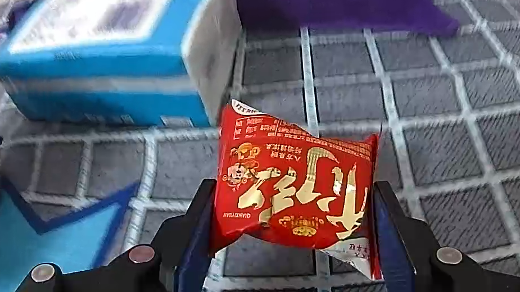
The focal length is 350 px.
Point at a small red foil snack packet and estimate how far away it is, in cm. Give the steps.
Location: (296, 188)
Endpoints: (217, 175), (368, 199)
Span in the image = √((368 - 217)² + (199 - 175)²) = 153 px
Actual span ≈ 4.9 cm
Depth = focal length × actual span / span in the image = 350 × 4.9 / 153 = 11.2 cm
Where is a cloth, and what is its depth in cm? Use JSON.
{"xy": [465, 109], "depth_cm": 17.6}
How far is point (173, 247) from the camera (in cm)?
7.9
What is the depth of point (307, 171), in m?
0.107
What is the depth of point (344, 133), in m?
0.174
